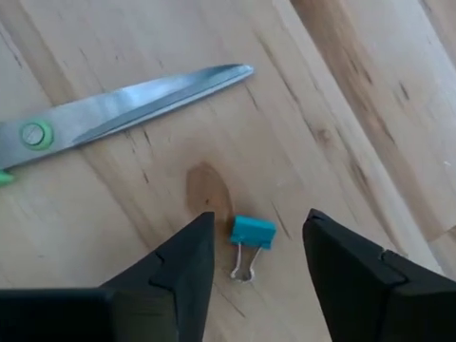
Once the image is turned upside down by a half-turn rotation, is the green-handled scissors at (48,142) on the right or left of the small blue binder clip at (252,233)?
Right
If the image were flipped so that left becomes right, which side of the small blue binder clip at (252,233) would the green-handled scissors at (48,142) be on, left or right?
Right
